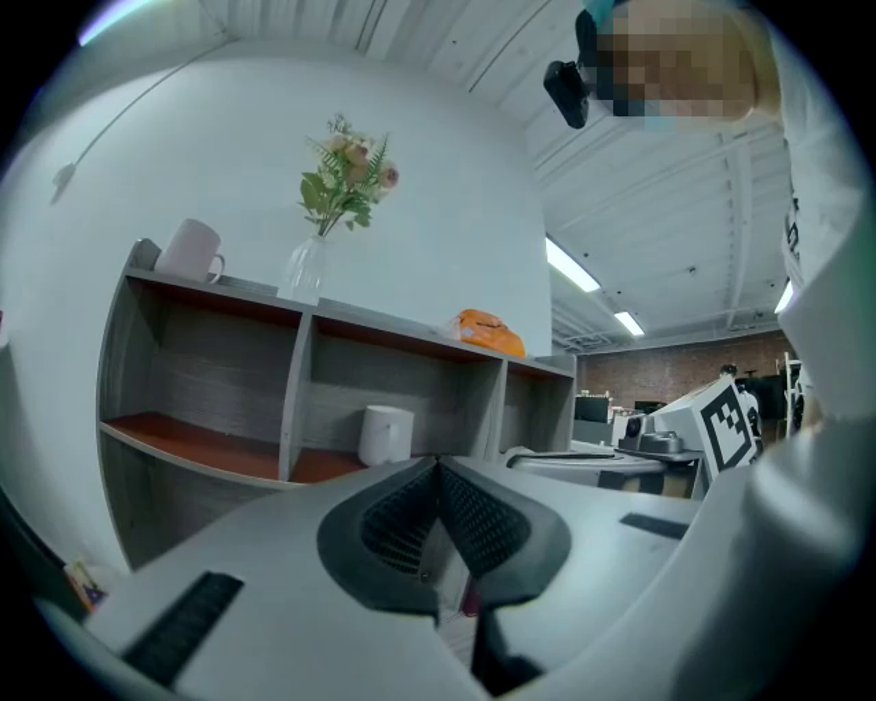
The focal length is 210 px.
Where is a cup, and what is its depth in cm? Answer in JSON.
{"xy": [386, 434], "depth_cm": 29.0}
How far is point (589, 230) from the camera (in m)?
1.755
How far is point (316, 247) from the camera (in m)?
0.269
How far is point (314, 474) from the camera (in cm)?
23.1
